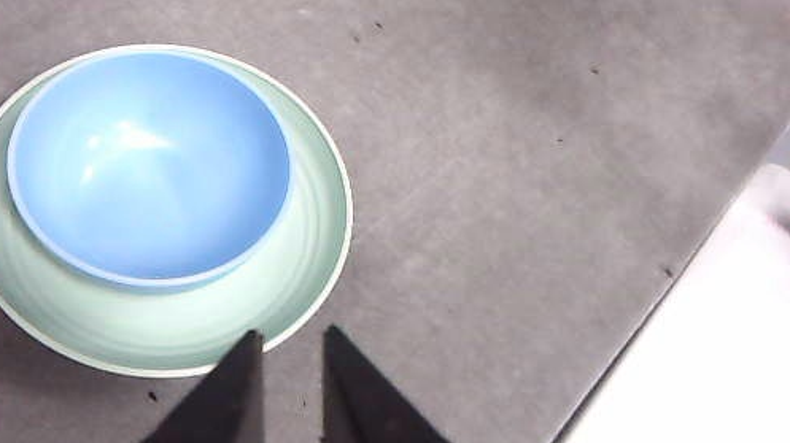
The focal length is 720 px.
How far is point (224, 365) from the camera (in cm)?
10.6
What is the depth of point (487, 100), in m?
0.496
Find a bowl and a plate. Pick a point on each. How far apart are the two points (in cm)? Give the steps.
Bowl: at (150, 159), depth ≈ 41.7 cm
Plate: at (118, 331), depth ≈ 34.4 cm
Offset in the image plane ≈ 8.4 cm
Depth offset = 41.7 − 34.4 = 7.3 cm
Straight-line distance = √(offset in the image plane² + depth offset²) = √(8.4² + 7.3²) = 11.1 cm
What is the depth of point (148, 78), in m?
0.393
